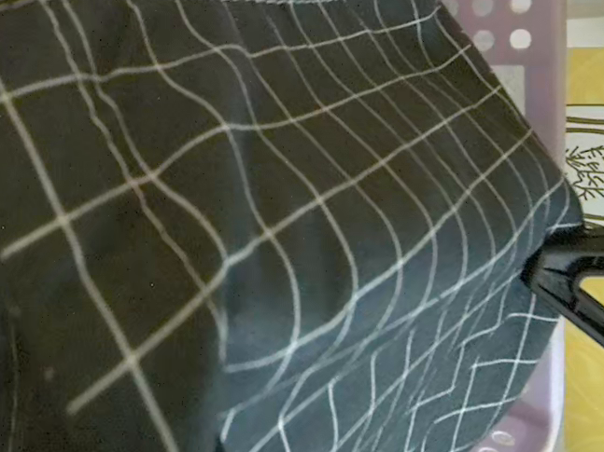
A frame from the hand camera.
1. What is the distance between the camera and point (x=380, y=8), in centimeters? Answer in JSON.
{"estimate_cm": 21.0}
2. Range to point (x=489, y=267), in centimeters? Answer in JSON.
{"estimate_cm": 19.2}
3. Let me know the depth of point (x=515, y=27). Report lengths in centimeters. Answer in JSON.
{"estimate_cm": 29.7}
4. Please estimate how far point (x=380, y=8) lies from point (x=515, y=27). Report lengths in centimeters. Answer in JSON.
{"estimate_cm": 11.2}
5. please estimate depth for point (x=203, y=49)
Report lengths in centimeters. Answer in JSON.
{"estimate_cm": 13.2}
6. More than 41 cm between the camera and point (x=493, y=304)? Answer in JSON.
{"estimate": false}
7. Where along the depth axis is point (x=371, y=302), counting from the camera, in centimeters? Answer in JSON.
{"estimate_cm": 13.1}
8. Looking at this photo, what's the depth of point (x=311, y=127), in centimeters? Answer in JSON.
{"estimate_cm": 14.9}
